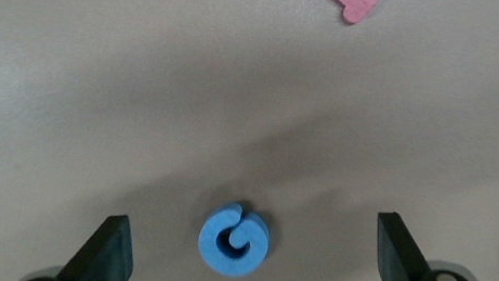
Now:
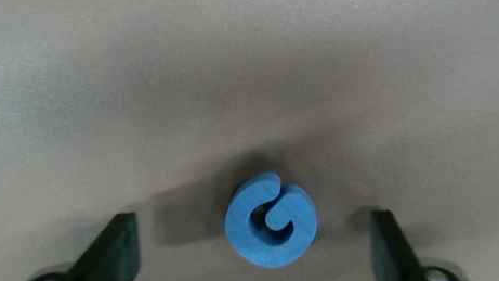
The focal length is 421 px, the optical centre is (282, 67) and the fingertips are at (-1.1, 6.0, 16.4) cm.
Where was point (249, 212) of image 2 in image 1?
[216, 233]
